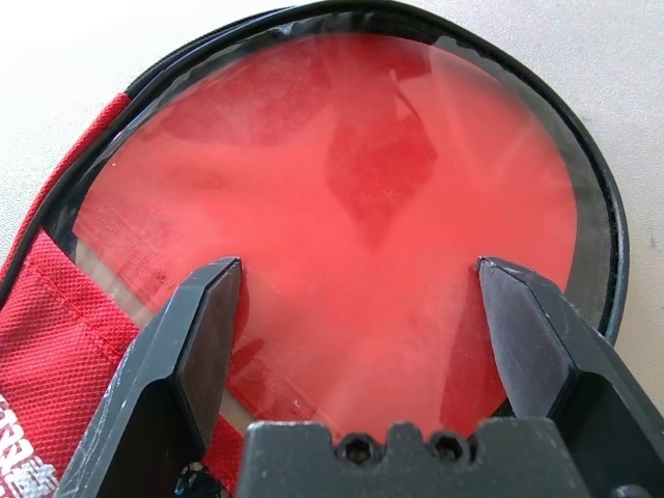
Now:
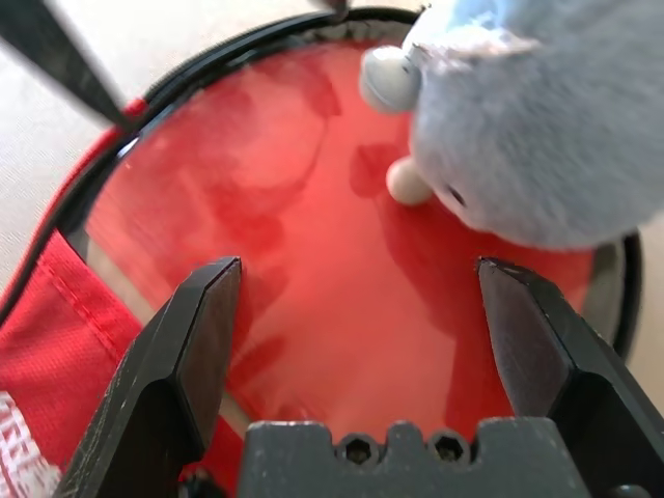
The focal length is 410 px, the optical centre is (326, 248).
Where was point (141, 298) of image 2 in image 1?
[134, 297]
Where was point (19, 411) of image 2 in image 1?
[12, 411]
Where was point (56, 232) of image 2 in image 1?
[42, 233]
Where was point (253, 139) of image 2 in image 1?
[241, 133]
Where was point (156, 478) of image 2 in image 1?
on the gripper
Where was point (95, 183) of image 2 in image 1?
[84, 183]
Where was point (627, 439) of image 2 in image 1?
on the gripper
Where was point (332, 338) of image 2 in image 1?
[326, 329]
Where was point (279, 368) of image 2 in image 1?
[274, 361]
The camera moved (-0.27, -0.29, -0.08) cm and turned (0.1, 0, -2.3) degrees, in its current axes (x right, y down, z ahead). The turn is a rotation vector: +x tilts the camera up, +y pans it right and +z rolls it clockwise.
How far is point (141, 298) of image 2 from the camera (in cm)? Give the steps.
Match in image 1: (134, 297)
Lens distortion: small
Corrected for the turn = (134, 297) rotated by (-0.1, 0, 2.3) degrees = (132, 290)
Shift in x = 132 - 141 = -9 px, too small to triangulate
Depth by eye ~ 12.5 cm
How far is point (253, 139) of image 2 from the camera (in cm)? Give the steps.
Match in image 1: (241, 133)
Lens distortion: small
Corrected for the turn = (241, 133) rotated by (-0.1, 0, 2.3) degrees = (246, 130)
Shift in y = 130 - 139 = -9 px, too small to triangulate
Depth by eye ~ 14.9 cm
